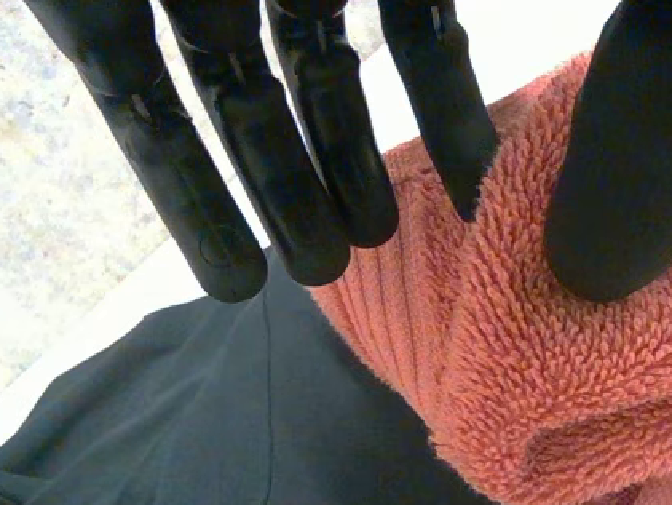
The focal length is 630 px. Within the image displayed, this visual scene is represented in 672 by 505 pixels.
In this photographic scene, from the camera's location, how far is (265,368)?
26.0cm

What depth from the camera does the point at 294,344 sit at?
26.2 centimetres

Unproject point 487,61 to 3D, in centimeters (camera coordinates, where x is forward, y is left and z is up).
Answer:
(44.3, -10.7, 13.4)

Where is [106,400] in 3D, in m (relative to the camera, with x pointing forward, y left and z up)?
(0.383, 0.136, -0.089)

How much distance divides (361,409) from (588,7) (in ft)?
1.047

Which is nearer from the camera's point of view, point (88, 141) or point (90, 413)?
point (90, 413)

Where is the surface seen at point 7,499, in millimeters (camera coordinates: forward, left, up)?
(283, 144, -109)

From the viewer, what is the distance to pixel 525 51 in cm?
40.9

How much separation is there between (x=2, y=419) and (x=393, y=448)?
0.494 metres

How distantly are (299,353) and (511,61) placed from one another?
265 mm

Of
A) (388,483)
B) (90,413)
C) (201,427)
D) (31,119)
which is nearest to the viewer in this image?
(388,483)

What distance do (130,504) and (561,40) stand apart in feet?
1.148

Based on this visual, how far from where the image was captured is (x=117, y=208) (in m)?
0.636

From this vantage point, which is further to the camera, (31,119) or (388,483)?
(31,119)

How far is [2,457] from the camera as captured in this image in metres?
0.360

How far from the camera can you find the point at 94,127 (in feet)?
2.009

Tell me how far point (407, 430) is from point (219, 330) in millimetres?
150

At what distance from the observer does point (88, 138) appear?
0.614 meters

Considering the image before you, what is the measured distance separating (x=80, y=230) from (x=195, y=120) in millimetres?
153

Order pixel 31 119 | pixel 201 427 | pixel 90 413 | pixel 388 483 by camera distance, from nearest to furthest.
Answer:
1. pixel 388 483
2. pixel 201 427
3. pixel 90 413
4. pixel 31 119

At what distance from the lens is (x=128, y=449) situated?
28.9 cm

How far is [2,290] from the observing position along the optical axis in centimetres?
61.7

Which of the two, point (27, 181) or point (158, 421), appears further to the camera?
point (27, 181)
